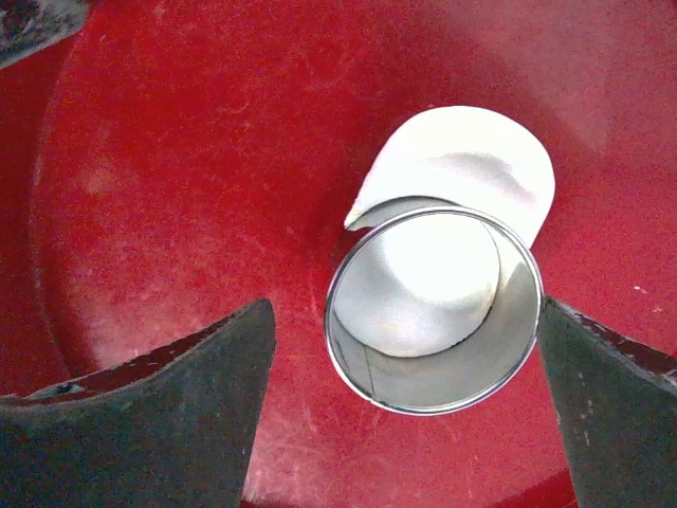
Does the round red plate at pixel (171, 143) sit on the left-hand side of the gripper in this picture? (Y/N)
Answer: Y
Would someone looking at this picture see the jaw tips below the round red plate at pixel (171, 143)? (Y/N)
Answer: Y
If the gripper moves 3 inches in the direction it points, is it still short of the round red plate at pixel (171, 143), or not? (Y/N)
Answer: N
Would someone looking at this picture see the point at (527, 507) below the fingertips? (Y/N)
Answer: Y
